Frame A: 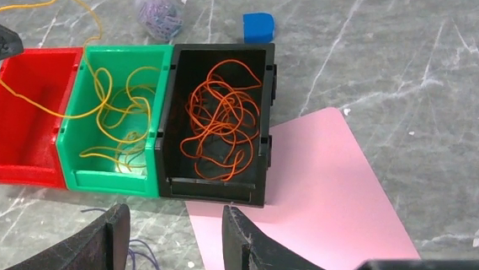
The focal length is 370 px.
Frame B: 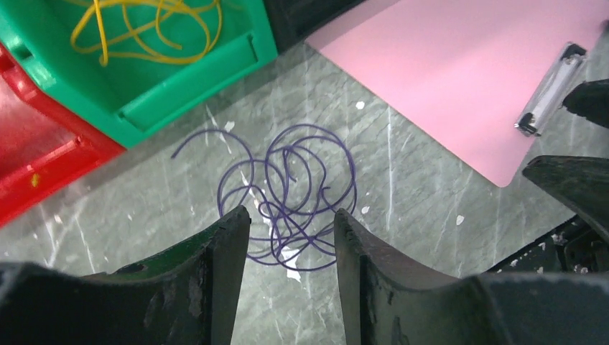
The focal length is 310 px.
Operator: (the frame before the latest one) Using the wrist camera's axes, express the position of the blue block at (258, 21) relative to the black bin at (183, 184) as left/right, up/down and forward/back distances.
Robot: Right 0.101 m / up 0.221 m / forward 0.091 m.
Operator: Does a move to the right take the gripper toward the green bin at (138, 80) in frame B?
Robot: No.
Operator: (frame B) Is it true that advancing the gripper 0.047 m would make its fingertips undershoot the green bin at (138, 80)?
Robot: Yes.
